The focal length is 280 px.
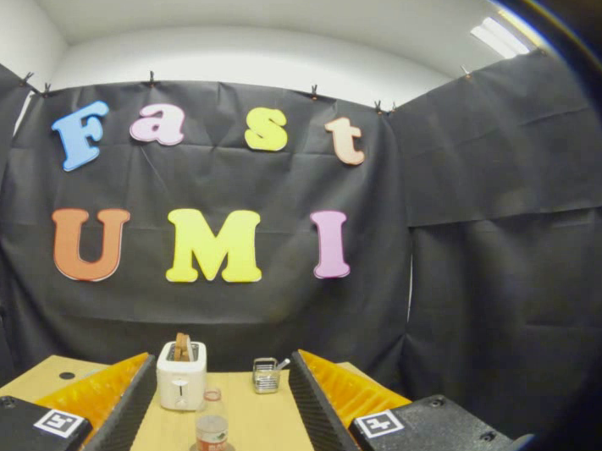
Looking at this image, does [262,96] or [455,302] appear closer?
[455,302]

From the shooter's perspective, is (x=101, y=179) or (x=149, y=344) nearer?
(x=149, y=344)

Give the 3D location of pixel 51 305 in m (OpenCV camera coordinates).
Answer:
(-0.904, 0.331, 0.675)

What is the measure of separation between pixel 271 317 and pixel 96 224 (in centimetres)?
77.3

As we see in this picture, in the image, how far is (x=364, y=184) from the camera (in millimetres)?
1234

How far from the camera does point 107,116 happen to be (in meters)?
0.937

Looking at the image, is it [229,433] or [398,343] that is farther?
[398,343]

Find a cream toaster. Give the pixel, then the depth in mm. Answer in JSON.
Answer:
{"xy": [182, 375], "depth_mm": 500}

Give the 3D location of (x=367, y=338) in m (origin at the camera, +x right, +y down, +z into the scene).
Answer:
(0.319, 0.535, 1.093)

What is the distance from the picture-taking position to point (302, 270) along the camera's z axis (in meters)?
1.046

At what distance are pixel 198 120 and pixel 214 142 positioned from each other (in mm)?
151

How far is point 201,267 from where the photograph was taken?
0.923 m

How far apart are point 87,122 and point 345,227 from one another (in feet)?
4.148

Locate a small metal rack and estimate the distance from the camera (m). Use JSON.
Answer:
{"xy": [265, 375], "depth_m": 0.680}

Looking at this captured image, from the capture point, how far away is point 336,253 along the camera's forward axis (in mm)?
1114

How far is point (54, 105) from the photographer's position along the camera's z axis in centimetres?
84.8

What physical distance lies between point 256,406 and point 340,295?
2.008 feet

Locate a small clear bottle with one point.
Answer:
(211, 431)

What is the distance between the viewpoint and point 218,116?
1104 mm

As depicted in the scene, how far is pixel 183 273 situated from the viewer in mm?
896
